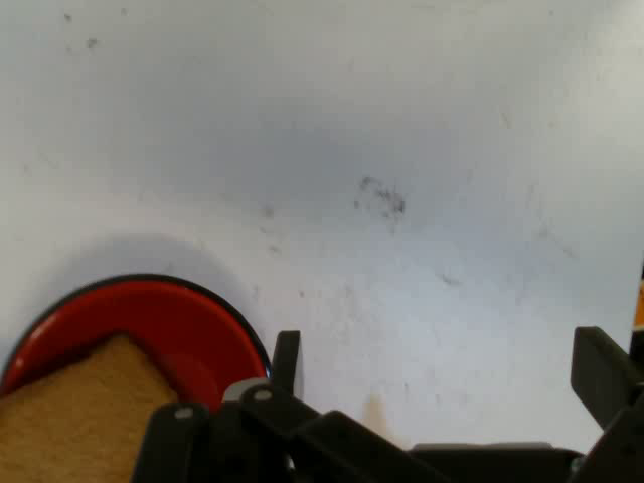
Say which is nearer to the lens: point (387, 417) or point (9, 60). Point (387, 417)
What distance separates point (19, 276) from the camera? 0.406 m
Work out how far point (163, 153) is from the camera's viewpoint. 0.426 m
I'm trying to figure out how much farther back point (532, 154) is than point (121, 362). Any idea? 0.065 m
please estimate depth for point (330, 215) 0.415 m
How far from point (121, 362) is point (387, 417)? 0.166 m
